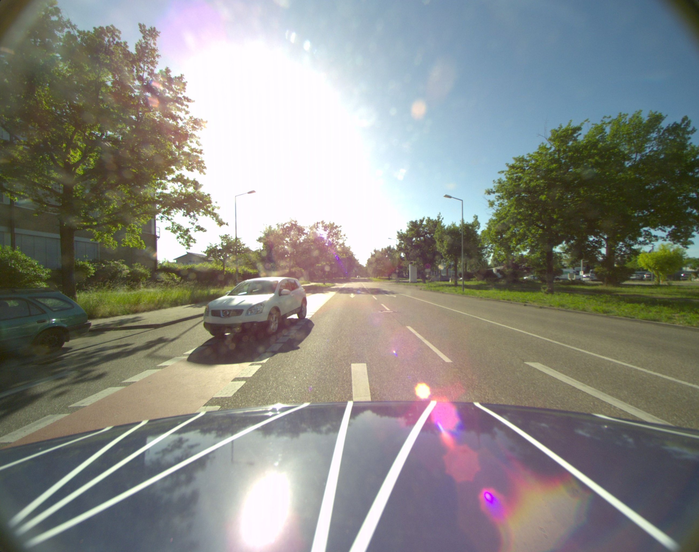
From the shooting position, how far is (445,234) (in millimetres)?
27332

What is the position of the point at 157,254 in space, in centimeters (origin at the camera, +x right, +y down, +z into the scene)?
(-2006, -256, 2541)

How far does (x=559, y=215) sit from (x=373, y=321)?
1124 cm

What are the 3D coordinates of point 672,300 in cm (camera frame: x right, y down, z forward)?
(1768, 117, 1350)

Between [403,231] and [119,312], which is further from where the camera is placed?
[403,231]

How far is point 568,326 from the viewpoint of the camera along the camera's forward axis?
831 cm

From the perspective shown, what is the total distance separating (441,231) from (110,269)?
29.7 m

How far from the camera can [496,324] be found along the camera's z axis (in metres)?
8.50

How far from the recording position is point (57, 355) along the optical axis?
5.67m

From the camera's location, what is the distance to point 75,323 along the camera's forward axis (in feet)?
19.8

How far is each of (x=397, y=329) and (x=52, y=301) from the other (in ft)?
28.3

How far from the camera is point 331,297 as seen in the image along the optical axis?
18981mm

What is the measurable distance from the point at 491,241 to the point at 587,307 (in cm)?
681

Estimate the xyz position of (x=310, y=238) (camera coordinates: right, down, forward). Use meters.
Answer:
(-6.66, -6.64, 40.88)

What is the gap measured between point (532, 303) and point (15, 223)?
99.8ft

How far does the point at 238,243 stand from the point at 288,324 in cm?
1727

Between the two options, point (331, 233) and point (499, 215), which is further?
point (331, 233)

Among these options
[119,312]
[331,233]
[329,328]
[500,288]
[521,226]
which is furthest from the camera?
[331,233]

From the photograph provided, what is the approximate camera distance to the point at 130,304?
38.2ft

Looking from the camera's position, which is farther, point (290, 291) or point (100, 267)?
point (100, 267)

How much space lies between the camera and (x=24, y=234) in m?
15.2

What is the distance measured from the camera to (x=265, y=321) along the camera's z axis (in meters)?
6.18

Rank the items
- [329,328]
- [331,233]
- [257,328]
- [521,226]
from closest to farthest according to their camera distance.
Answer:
[257,328] < [329,328] < [521,226] < [331,233]
